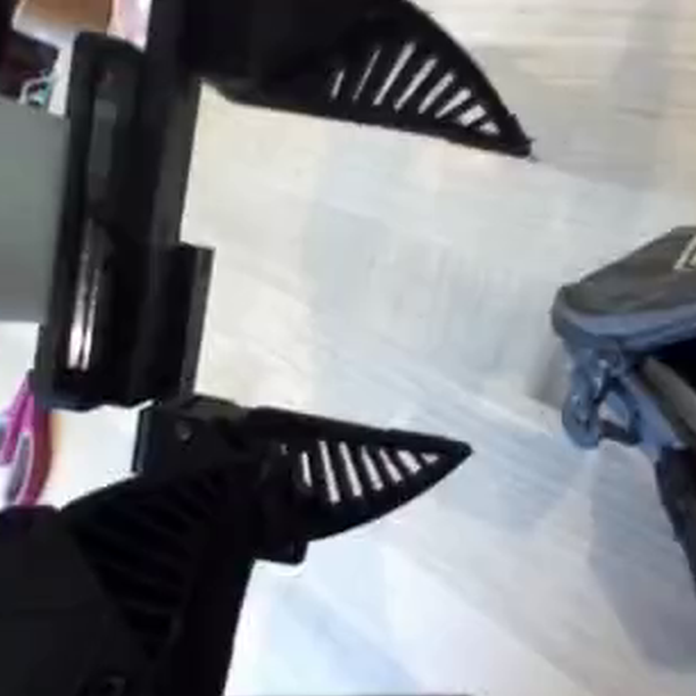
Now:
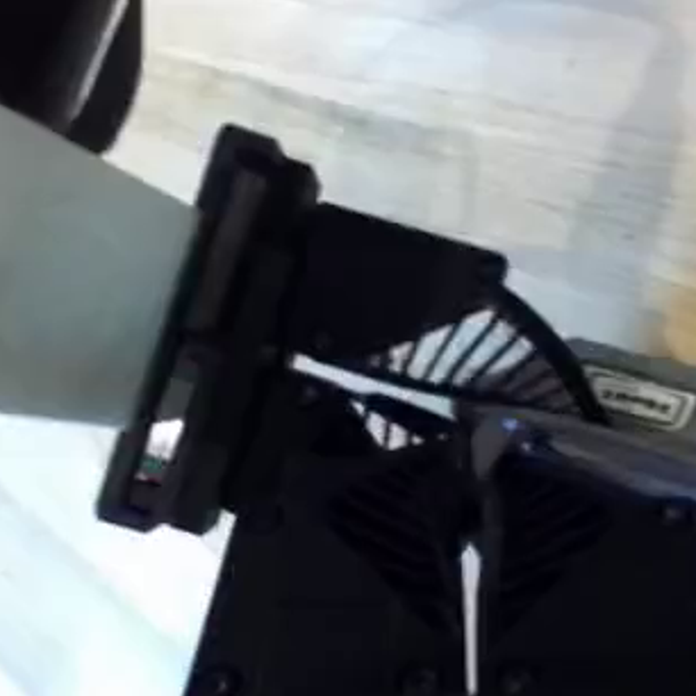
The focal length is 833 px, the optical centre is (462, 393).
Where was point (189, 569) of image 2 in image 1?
hidden
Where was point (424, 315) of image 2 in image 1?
moved
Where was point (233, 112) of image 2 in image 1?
hidden
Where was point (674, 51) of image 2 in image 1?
out of view
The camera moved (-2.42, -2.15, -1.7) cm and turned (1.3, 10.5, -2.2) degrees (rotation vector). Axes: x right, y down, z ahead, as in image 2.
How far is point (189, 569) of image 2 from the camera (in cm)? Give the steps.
Same point in image 1: hidden, so can't triangulate
Depth ≈ 42.3 cm
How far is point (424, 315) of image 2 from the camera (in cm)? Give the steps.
Same point in image 1: it moved, so can't triangulate
Depth ≈ 21.8 cm
